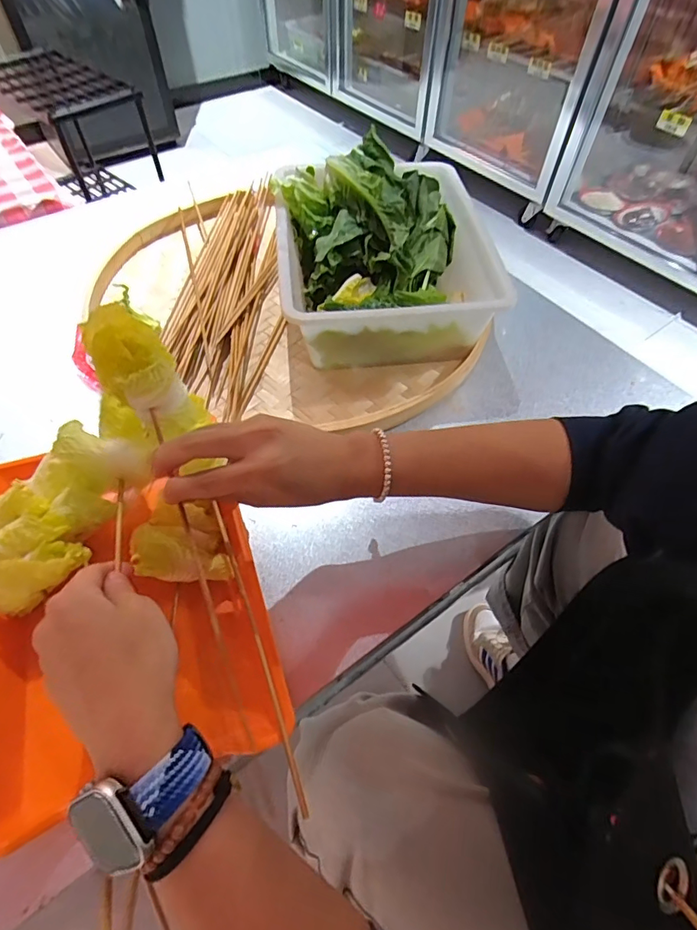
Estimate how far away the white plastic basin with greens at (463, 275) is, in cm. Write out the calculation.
Endpoints: (278, 277), (511, 278)
Actual size ~ 27.9 cm
Size in the image = sqrt((511 - 278)**2 + (278 - 277)**2) = 233 px
Focal length ~ 460 px
Depth = focal length * actual size / size in the image = 460 * 27.9 / 233 = 55.1 cm
